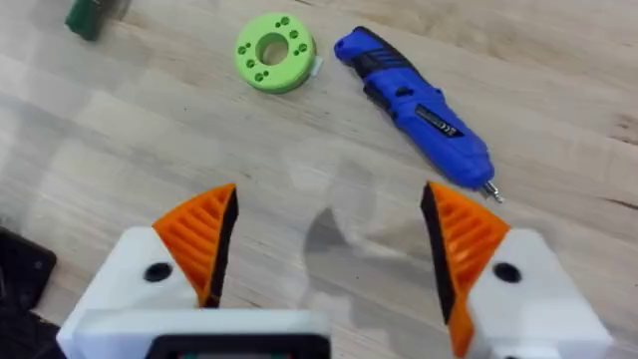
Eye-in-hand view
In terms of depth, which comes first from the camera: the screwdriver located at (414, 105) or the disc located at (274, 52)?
the screwdriver

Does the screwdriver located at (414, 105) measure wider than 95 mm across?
nope

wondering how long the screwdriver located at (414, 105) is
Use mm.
223 mm

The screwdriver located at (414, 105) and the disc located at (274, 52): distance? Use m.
0.176 m

